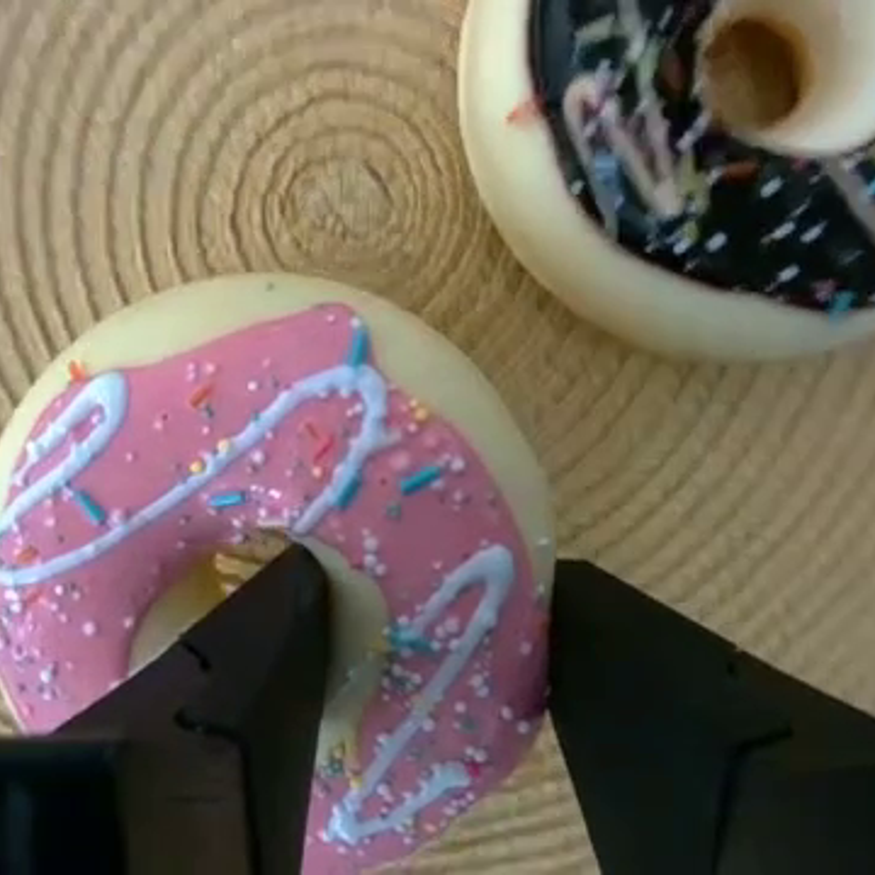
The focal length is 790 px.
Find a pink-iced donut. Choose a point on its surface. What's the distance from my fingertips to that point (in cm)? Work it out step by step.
Where the fingertips would meet: pixel (441, 582), depth ~ 11.0 cm
Pink-iced donut: pixel (261, 404), depth ~ 9.0 cm
Ahead = object depth - fingertip depth = 9.0 - 11.0 = -2.0 cm
Right of the fingertips ~ -2.2 cm
Down from the fingertips ~ -2.4 cm
Straight-line distance = sqrt(ahead**2 + right**2 + down**2) = sqrt((-2.0)**2 + (-2.2)**2 + (-2.4)**2) = 3.8 cm
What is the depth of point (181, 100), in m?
0.130
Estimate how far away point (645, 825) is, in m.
0.074
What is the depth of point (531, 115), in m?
0.102
